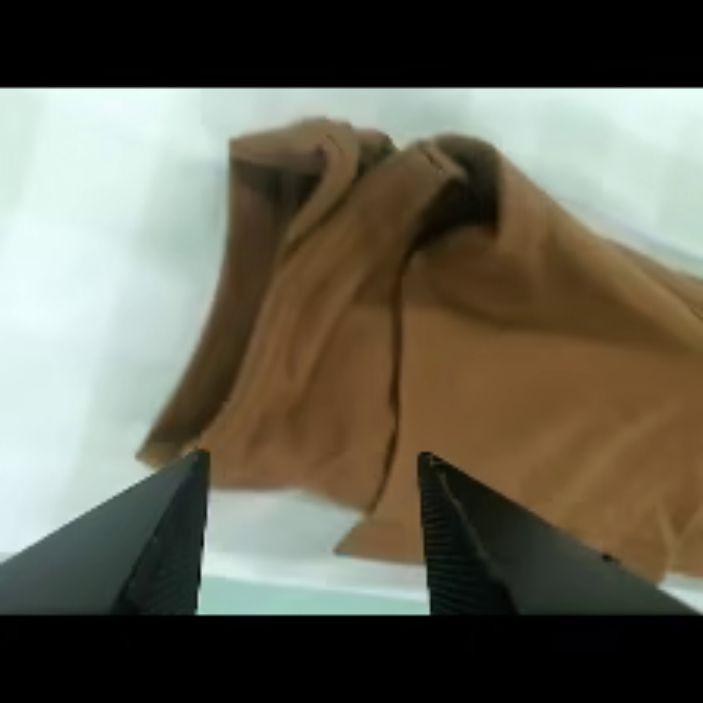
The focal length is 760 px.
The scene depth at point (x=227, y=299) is 28.0 cm.
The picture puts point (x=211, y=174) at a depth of 27.7 cm.
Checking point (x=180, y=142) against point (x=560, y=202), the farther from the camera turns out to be point (x=560, y=202).
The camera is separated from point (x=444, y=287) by 31.1 cm.
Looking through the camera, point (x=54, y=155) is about 25.6 cm away.
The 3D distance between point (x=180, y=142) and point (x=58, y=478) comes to 12.7 cm.
